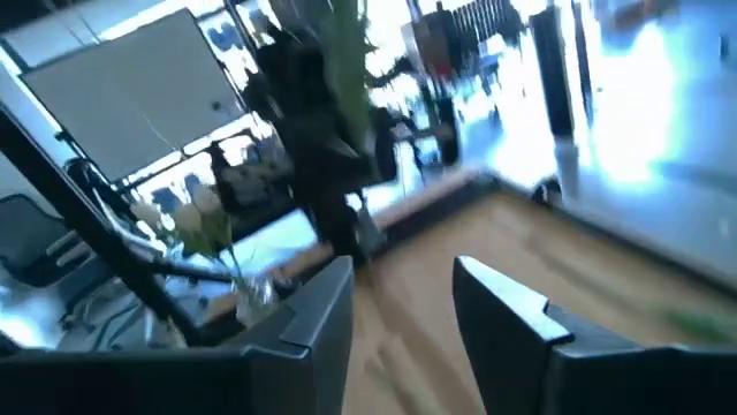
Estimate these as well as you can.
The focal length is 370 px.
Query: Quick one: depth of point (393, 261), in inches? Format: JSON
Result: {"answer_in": 30.6}
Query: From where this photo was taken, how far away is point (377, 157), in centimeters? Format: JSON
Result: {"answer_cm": 28.8}
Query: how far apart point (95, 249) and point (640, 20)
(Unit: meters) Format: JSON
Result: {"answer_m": 5.133}
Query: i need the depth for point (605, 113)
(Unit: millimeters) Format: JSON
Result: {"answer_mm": 2716}
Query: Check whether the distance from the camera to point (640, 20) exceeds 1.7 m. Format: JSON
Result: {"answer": true}
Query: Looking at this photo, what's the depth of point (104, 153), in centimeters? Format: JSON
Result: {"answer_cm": 275.2}
